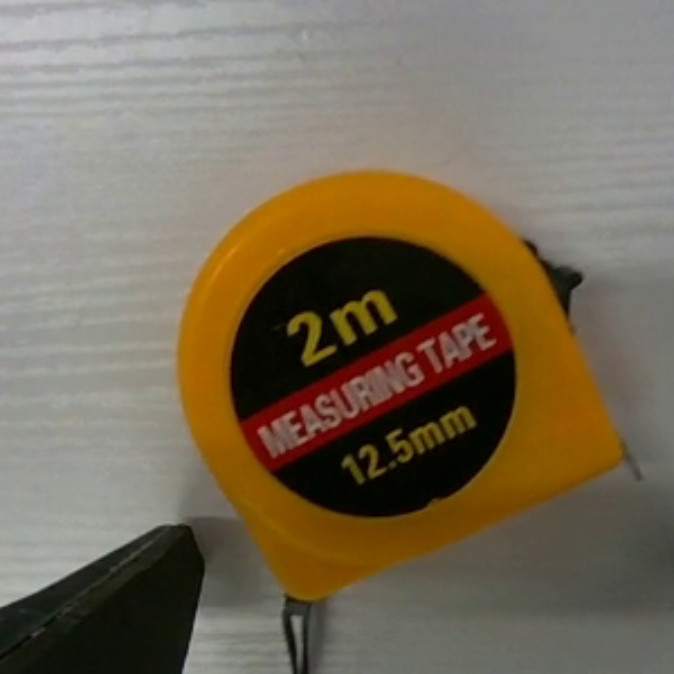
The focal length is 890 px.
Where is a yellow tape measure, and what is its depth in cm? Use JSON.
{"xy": [385, 380], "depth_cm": 12.3}
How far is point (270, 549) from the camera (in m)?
0.131
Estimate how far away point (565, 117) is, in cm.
13.3
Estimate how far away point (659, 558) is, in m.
0.152
